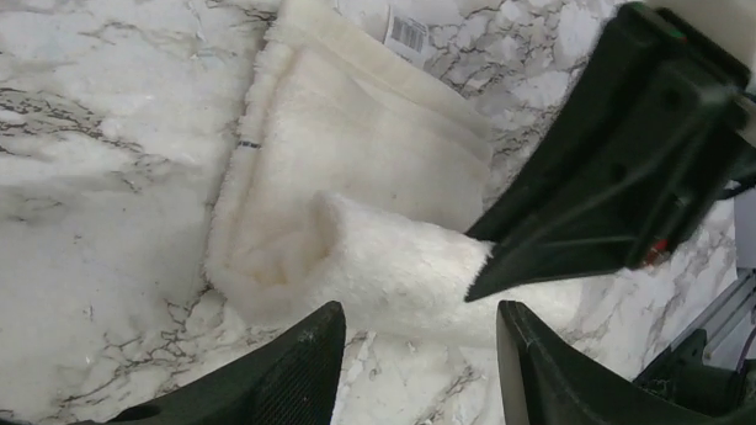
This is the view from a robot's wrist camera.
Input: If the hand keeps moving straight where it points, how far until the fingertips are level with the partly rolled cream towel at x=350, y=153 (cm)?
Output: around 12.4 centimeters
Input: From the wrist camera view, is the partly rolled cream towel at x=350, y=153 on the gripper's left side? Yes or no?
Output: yes
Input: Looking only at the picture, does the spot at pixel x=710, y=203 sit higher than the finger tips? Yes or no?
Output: yes
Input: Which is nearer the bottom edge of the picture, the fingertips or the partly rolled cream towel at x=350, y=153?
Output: the fingertips
